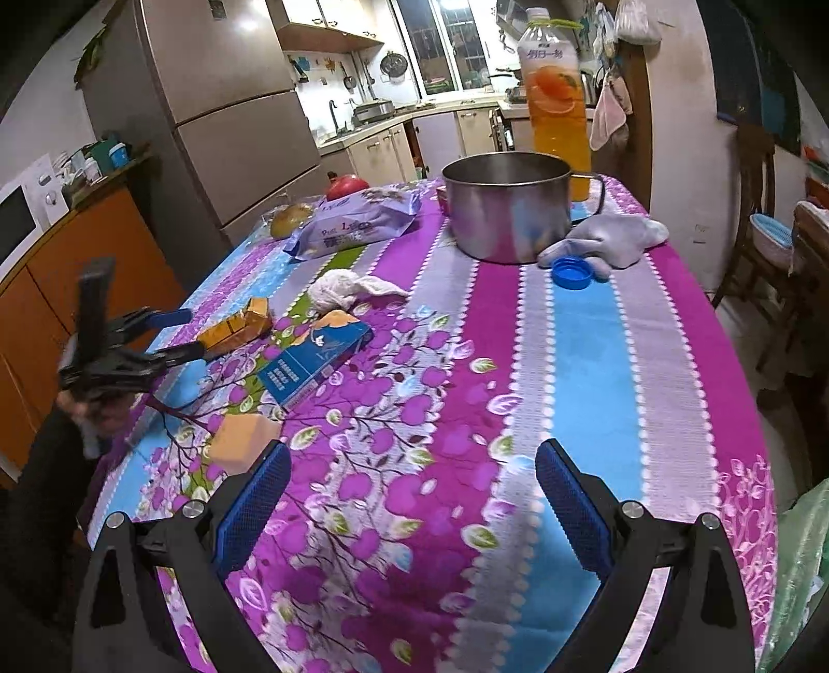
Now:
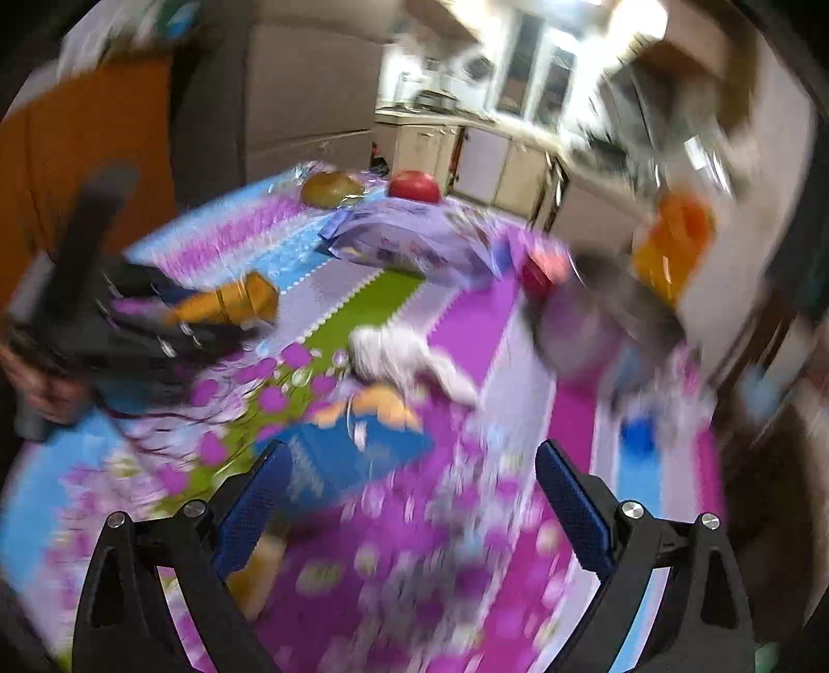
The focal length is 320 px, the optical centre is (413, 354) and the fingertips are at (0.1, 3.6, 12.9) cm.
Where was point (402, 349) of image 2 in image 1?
[335, 280]
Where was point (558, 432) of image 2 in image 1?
[481, 294]
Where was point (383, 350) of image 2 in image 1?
[322, 287]
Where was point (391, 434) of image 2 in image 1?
[339, 330]
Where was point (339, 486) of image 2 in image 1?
[308, 371]
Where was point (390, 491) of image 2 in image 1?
[346, 367]
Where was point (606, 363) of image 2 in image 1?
[510, 232]
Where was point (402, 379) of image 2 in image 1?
[344, 301]
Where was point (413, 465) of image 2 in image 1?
[361, 347]
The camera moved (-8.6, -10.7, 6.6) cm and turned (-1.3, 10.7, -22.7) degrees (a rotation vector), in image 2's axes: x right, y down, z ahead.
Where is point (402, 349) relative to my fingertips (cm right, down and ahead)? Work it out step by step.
Match in image 1: (335, 280)
Lens distortion: small
Corrected for the turn = (335, 280) rotated by (1.3, -10.7, 22.7) degrees = (308, 230)
Shift in y = 230 − 349 = -119 px
Pixels from centre = 230 − 354 = -124 px
Depth = (focal length × move down − pixels from centre × move ahead) ÷ shift = (320 × (-10.7) − (-124) × 6.6) ÷ (-119) = (-3424 − (-818.4)) ÷ (-119) = -2605.6 ÷ (-119) = 21.9 cm
Right of the camera = (x − centre x) × depth ÷ focal length = (402 − 413) × 21.9 ÷ 320 = -0.8 cm
Down from the camera = (y − centre y) × depth ÷ focal length = (349 − 354) × 21.9 ÷ 320 = -0.3 cm
From the fingertips = (right, down, depth) − fingertips = (-0.8, -0.3, 21.9) − (0.1, 3.6, 12.9) = (-0.9, -3.9, 9.0) cm
Would closing now pinch that exact spot? no
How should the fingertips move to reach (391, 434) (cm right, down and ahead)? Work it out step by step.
Match in image 1: (339, 330)
Lens distortion: small
Corrected for the turn = (339, 330) rotated by (1.3, -10.7, 22.7) degrees = (292, 281)
Shift in y = 281 − 434 = -153 px
Pixels from centre = 281 − 354 = -73 px
Depth = (focal length × move down − pixels from centre × move ahead) ÷ shift = (320 × (-10.7) − (-73) × 6.6) ÷ (-153) = (-3424 − (-481.8)) ÷ (-153) = -2942.2 ÷ (-153) = 19.2 cm
Right of the camera = (x − centre x) × depth ÷ focal length = (391 − 413) × 19.2 ÷ 320 = -1.3 cm
Down from the camera = (y − centre y) × depth ÷ focal length = (434 − 354) × 19.2 ÷ 320 = 4.8 cm
From the fingertips = (right, down, depth) − fingertips = (-1.3, 4.8, 19.2) − (0.1, 3.6, 12.9) = (-1.4, 1.2, 6.3) cm
Would closing now pinch that exact spot? no
